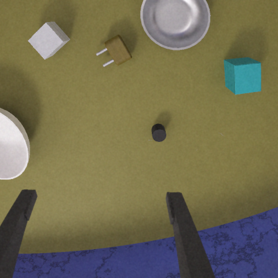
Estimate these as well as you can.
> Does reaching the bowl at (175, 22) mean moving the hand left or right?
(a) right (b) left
(a)
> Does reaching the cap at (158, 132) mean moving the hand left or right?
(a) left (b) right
(b)
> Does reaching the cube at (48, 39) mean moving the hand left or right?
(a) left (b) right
(a)
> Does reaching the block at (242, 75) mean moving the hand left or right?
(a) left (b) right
(b)
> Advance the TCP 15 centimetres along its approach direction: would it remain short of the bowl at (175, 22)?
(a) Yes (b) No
(a)
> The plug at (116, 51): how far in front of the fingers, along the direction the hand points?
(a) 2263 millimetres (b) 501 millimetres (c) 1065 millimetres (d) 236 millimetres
(d)
